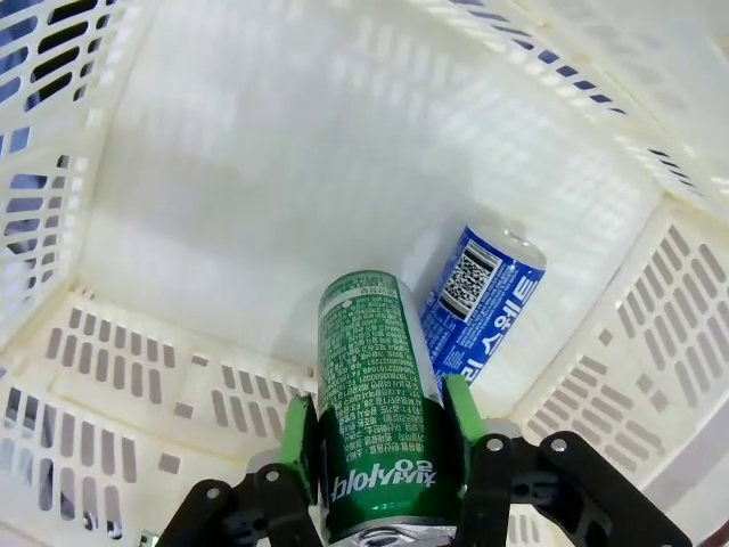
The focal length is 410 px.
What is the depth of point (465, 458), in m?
0.104
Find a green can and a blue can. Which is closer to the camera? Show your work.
Green can: pixel (371, 377), depth ≈ 14.0 cm
Blue can: pixel (483, 299), depth ≈ 21.3 cm
Comparison: 14.0 < 21.3
Closer to the camera: green can
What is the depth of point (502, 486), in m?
0.085
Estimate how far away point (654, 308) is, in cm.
23.6
